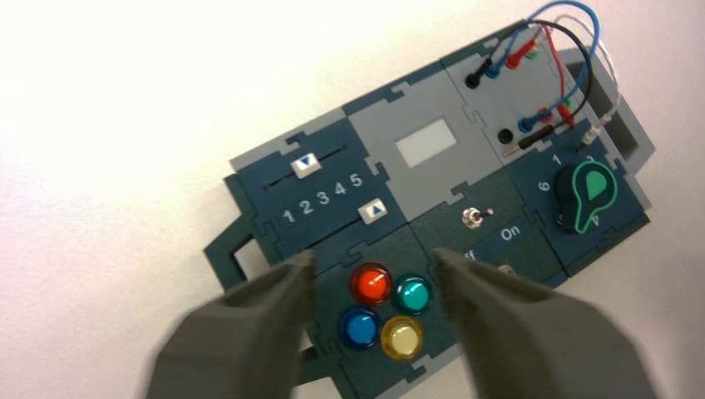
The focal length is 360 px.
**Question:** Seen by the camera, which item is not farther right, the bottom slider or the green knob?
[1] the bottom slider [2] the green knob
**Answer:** 1

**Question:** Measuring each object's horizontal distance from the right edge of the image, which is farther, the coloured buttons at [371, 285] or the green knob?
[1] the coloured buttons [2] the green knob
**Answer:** 1

